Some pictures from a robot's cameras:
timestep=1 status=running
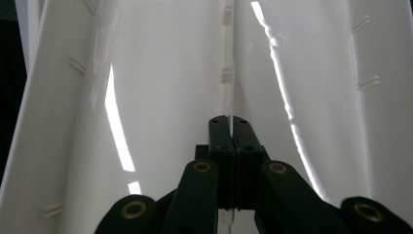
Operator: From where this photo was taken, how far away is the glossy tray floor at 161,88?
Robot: 182 millimetres
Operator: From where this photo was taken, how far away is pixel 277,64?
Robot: 188 millimetres
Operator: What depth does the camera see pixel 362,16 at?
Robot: 188 millimetres
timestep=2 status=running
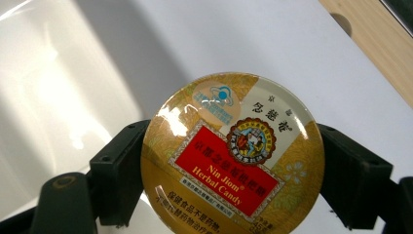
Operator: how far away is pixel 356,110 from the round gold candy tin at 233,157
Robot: 276 millimetres
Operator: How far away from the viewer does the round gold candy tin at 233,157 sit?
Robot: 68 millimetres
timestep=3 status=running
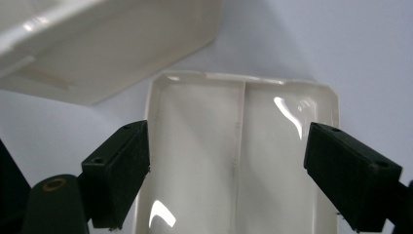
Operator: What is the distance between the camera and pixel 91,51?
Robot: 130 millimetres
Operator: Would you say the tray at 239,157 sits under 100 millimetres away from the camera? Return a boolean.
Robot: false
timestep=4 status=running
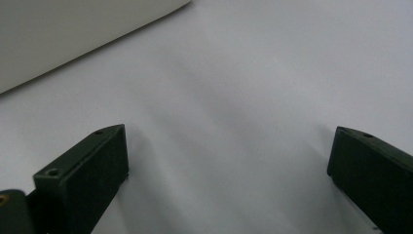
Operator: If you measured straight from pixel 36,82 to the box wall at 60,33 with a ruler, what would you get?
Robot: 34 millimetres
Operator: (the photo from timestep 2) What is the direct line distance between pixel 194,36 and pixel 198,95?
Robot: 219 millimetres
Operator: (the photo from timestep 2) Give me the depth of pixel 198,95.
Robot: 68 millimetres
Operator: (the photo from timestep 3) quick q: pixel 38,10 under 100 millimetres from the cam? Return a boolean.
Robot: false
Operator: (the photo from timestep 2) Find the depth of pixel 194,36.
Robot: 265 millimetres
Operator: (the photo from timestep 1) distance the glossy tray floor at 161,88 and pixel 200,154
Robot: 101 millimetres
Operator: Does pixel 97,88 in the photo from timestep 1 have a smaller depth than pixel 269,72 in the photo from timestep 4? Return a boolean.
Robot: false
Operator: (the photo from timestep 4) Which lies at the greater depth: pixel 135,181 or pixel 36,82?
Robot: pixel 36,82
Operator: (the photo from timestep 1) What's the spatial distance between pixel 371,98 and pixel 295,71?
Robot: 65 millimetres
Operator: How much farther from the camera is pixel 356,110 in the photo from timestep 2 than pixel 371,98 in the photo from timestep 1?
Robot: 95 millimetres
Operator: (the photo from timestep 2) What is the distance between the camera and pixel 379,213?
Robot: 64 millimetres
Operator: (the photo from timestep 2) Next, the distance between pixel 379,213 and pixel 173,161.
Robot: 65 millimetres
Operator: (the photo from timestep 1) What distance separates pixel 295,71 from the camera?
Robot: 188 millimetres
